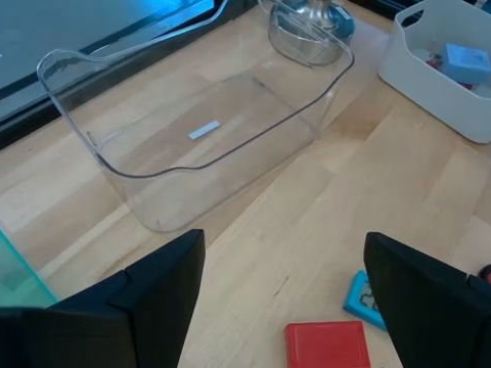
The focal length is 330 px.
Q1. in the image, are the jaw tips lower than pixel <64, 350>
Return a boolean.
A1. false

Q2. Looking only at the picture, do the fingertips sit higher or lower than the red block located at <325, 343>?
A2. higher

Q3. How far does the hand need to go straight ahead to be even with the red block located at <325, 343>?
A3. 10.3 centimetres

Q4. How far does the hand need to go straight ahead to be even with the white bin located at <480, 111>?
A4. 29.9 centimetres

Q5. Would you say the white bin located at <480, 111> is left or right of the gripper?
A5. right

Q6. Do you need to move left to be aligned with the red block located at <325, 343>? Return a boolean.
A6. false

